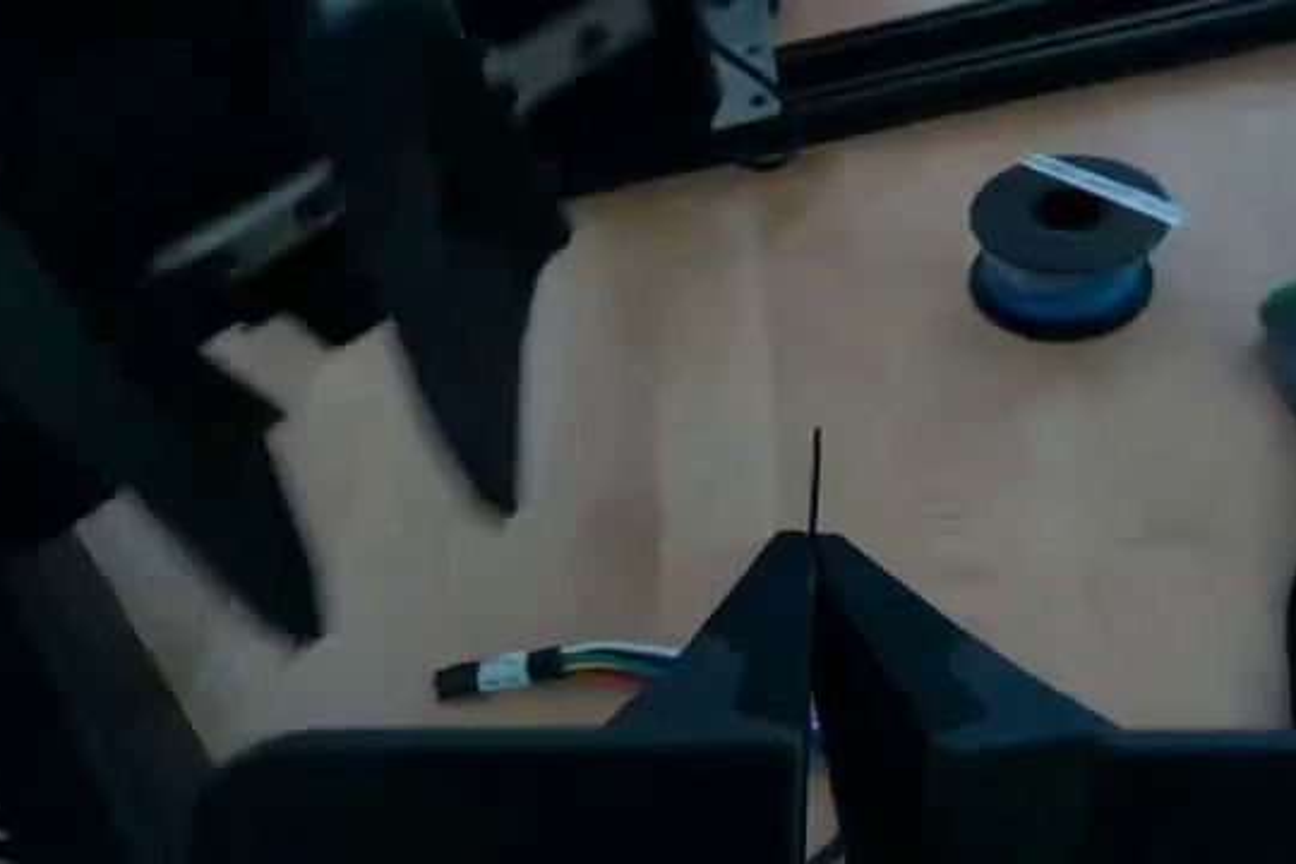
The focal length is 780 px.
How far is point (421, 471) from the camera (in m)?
0.315
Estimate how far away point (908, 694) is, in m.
0.064
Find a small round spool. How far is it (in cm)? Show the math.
Location: (1062, 277)
Opposite edges: (972, 230), (1148, 300)
Size in pixels = √((1148 − 972)² + (300 − 230)²) = 189 px
Actual size ≈ 6.9 cm
Depth = focal length × actual size ÷ size in pixels = 780 × 6.9 ÷ 189 = 28.5 cm
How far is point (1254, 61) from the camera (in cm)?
36.3
